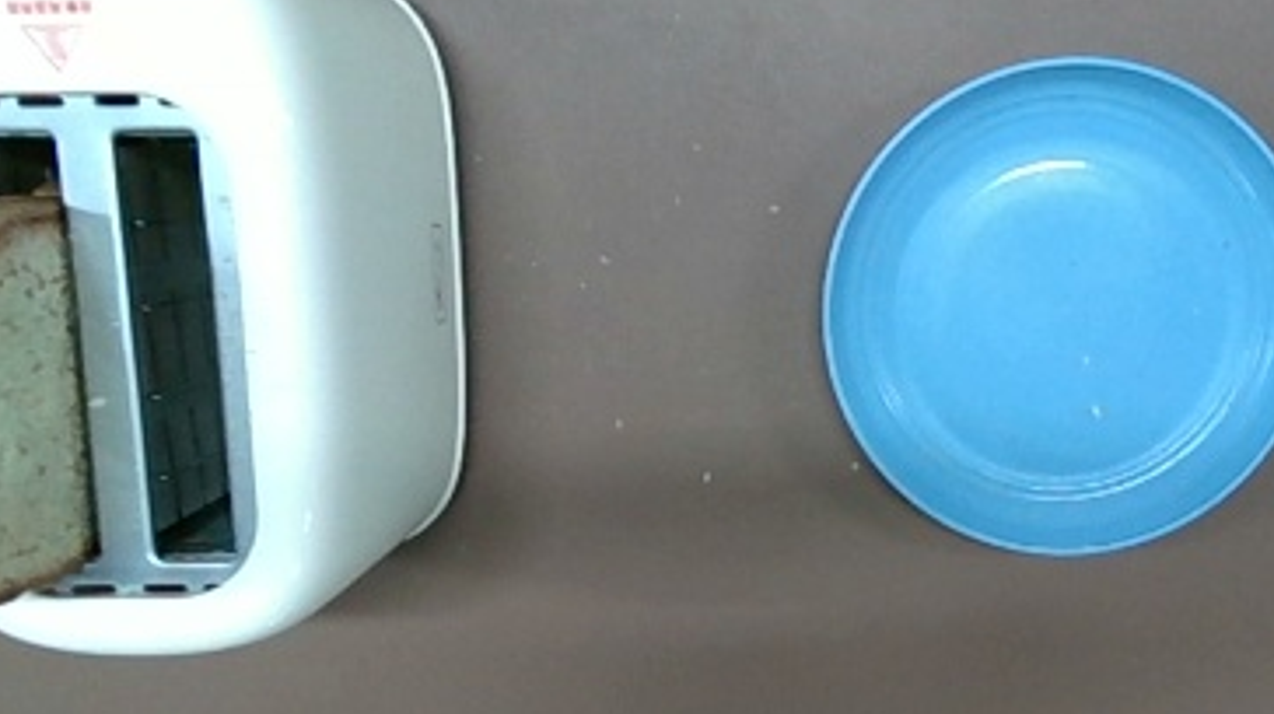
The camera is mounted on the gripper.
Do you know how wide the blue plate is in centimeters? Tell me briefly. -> 20.0 cm wide.
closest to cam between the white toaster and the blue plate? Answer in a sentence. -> The white toaster is in front.
